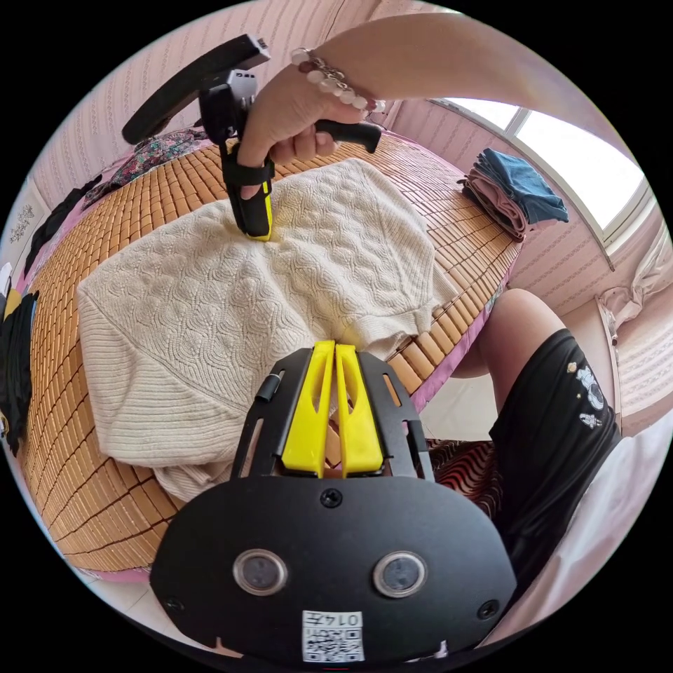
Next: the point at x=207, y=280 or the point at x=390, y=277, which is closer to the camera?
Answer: point at x=207, y=280
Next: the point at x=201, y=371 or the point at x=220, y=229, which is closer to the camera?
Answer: point at x=201, y=371
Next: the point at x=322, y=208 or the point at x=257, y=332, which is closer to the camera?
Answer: point at x=257, y=332
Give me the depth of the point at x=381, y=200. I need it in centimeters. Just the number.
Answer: 28.5
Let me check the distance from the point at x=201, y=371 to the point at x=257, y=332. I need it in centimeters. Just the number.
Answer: 7.3
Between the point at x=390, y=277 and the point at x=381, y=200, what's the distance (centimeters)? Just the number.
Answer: 15.7
